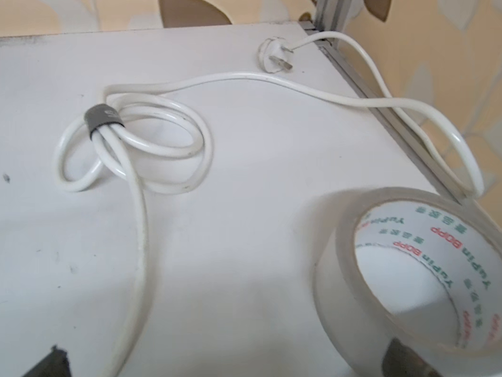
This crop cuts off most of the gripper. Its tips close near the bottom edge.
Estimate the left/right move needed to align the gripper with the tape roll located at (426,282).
The left-right offset of the tape roll located at (426,282) with respect to the end effector is 12.6 cm to the right.
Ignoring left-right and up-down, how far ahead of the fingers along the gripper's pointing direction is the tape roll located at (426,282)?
Looking down the gripper's axis, the fingertips are behind the tape roll located at (426,282) by 9.4 cm.
